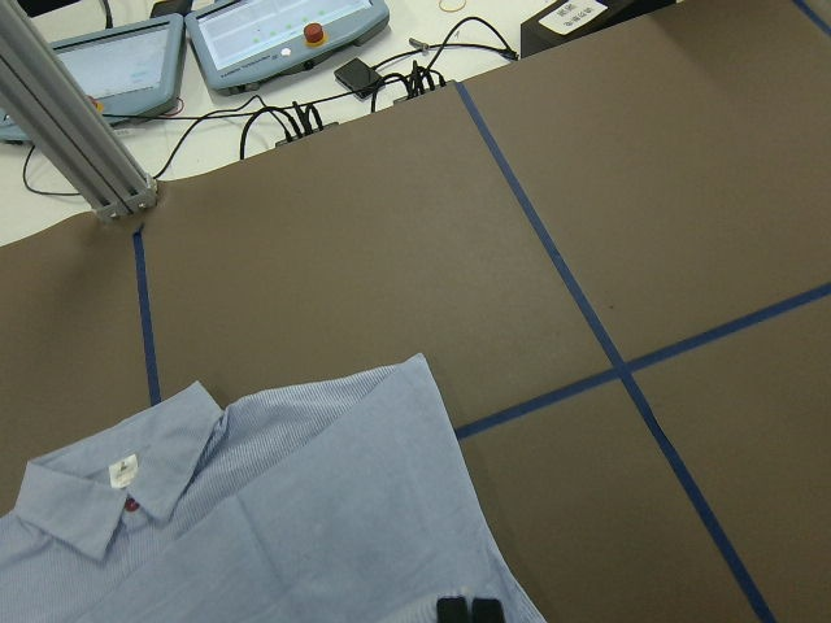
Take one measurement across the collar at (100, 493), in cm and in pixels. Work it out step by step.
Actual size: about 15.7 cm
Opposite edges: (34, 525), (206, 444)
Size in the image = sqrt((206 - 34)^2 + (525 - 444)^2) = 190 px
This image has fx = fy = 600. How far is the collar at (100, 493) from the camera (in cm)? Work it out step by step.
Distance from the camera = focal length * actual size / size in the image = 600 * 15.7 / 190 = 49.6 cm
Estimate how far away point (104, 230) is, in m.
0.67
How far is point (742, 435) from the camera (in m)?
0.46
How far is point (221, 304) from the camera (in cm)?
59.9
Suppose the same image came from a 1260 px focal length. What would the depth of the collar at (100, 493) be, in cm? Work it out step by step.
Distance from the camera = focal length * actual size / size in the image = 1260 * 15.7 / 190 = 104.1 cm
